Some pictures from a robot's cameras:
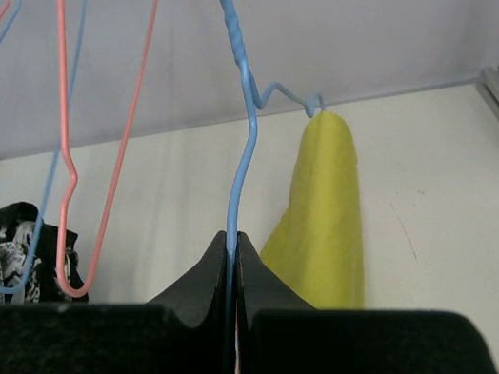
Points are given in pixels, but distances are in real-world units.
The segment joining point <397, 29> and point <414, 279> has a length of 41.2 cm.
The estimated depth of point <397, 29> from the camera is 62.8 cm.
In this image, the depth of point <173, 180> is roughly 66.7 cm.
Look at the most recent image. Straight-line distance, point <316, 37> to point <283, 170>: 23.0 cm.
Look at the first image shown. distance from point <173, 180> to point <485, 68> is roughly 58.9 cm
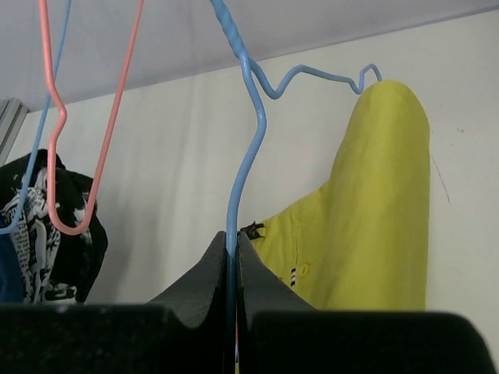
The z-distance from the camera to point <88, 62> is 72.7 cm.
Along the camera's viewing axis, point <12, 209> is 38.9 cm out.
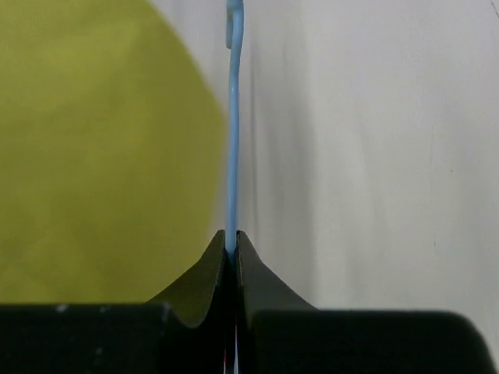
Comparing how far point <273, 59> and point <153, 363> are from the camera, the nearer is point <153, 363>.
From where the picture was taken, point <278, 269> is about 32.1 cm away.
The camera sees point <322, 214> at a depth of 32.2 cm.
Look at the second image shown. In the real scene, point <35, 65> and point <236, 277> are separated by 82.0 cm, point to point.
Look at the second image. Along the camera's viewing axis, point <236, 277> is 9.8 cm out.
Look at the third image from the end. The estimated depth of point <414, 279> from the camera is 47.1 cm.
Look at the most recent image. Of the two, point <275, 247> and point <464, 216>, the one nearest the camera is point <464, 216>.
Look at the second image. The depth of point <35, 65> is 74.2 cm.
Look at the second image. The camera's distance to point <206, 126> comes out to 64.4 cm.
